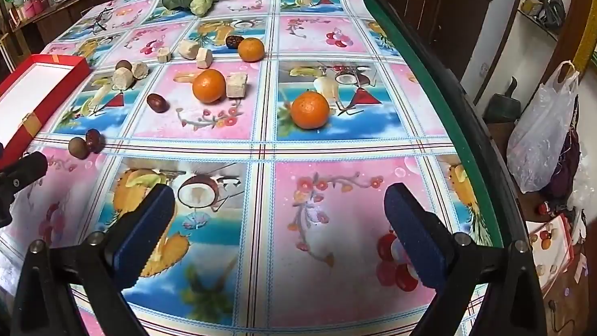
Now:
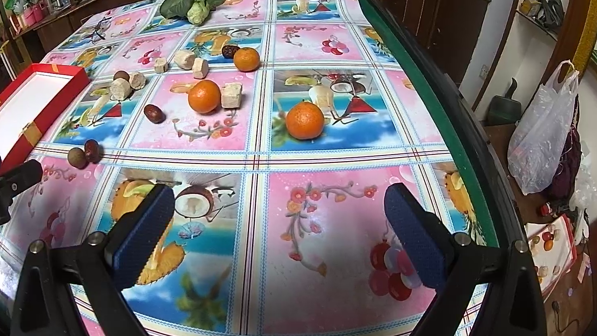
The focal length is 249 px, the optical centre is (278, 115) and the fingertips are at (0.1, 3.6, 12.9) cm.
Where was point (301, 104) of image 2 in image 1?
[306, 94]
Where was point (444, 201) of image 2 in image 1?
[449, 193]
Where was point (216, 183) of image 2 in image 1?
[221, 172]
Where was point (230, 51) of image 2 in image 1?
[234, 41]
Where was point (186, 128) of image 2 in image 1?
[190, 117]
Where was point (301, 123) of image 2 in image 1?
[306, 111]
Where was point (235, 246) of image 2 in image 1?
[241, 236]
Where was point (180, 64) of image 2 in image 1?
[184, 53]
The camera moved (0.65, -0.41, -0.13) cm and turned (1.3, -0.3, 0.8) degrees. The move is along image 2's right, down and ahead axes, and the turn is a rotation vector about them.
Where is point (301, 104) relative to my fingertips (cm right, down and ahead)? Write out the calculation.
Match in image 1: (306, 94)
Lens distortion: small
Corrected for the turn = (306, 94) rotated by (-1.3, 0.3, -0.8) degrees = (307, 99)
Parallax in x = 307 - 301 = 6 px, too small to triangulate
Depth ≈ 20.9 cm
Right of the camera = (x - centre x) * depth / focal length = (301 - 278) * 20.9 / 249 = 1.9 cm
Down from the camera = (y - centre y) * depth / focal length = (104 - 115) * 20.9 / 249 = -0.9 cm
From the fingertips = (right, down, depth) - fingertips = (1.9, -0.9, 20.9) - (0.1, 3.6, 12.9) = (1.8, -4.5, 8.0) cm
If I closed now, would that point be between the fingertips? no
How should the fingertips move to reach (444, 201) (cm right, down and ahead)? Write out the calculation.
Match in image 1: (449, 193)
Lens distortion: too large to triangulate
Depth ≈ 15.8 cm
Right of the camera ≈ 13.3 cm
Down from the camera ≈ 6.9 cm
From the fingertips = (right, down, depth) - fingertips = (13.3, 6.9, 15.8) - (0.1, 3.6, 12.9) = (13.2, 3.3, 2.9) cm
If I closed now, would that point be between the fingertips? no
